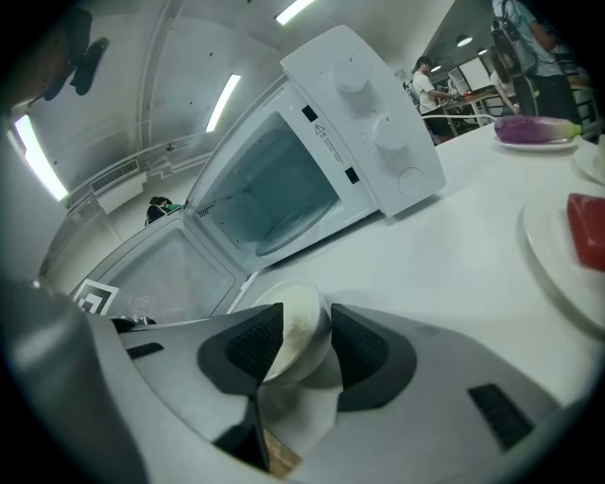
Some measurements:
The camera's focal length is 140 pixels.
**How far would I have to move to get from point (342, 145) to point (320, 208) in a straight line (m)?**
roughly 0.141 meters

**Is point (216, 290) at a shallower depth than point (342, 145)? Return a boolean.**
false

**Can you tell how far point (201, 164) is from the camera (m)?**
roughly 2.946 meters

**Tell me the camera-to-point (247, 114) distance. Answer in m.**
roughly 0.164 meters

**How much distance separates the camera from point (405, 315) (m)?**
roughly 0.094 meters

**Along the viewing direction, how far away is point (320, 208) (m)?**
roughly 0.284 meters

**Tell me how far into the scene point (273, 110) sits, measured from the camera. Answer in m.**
roughly 0.157 meters

